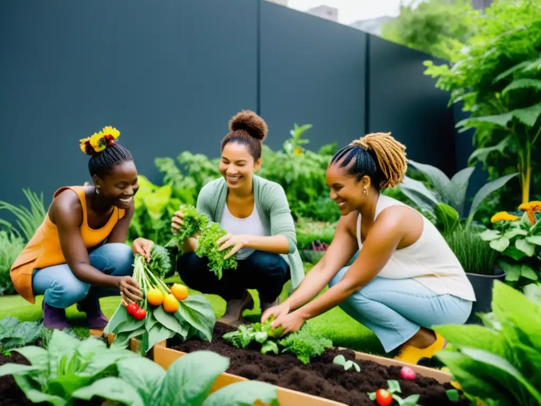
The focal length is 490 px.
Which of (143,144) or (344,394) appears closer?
(344,394)

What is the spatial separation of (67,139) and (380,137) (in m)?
3.58

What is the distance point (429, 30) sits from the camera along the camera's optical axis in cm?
1245

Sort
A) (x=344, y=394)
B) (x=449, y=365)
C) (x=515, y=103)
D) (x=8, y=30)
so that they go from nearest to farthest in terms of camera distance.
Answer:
1. (x=449, y=365)
2. (x=344, y=394)
3. (x=8, y=30)
4. (x=515, y=103)

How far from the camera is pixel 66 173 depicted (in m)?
4.88

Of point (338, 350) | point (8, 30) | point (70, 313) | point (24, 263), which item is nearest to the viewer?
point (338, 350)

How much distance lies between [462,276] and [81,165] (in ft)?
12.7

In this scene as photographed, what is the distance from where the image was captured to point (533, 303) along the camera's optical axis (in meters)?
1.48

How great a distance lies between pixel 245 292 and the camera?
3.05 metres

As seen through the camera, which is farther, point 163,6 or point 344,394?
point 163,6

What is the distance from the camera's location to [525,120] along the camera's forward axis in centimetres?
461

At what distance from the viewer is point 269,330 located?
215 centimetres

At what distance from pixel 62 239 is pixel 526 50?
4.61 m

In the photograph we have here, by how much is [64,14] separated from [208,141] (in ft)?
6.91

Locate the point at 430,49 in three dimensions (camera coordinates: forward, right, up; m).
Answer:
(12.45, 4.06, 3.87)

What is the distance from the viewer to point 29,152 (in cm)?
463

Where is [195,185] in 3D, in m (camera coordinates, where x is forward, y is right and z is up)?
(5.26, -0.81, 0.19)

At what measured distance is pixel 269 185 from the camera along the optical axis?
112 inches

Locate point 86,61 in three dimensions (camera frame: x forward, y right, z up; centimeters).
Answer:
(497, -186, 143)

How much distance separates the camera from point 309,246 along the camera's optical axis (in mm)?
5211

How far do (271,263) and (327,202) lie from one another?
3.61m

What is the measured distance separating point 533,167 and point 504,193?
1.29ft

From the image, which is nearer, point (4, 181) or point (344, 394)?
point (344, 394)
